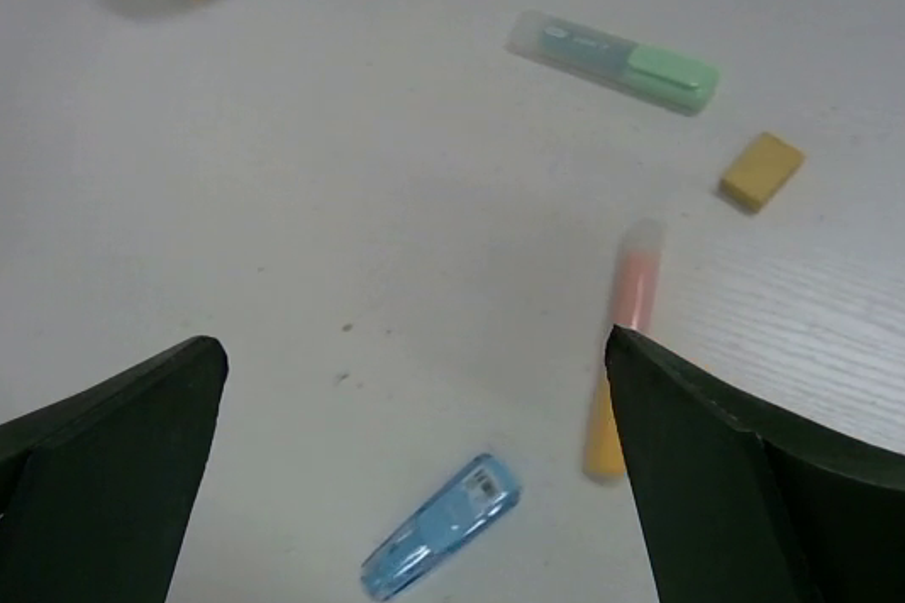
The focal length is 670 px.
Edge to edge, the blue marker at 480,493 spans 2.4 cm.
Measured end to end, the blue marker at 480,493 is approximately 8.6 cm.
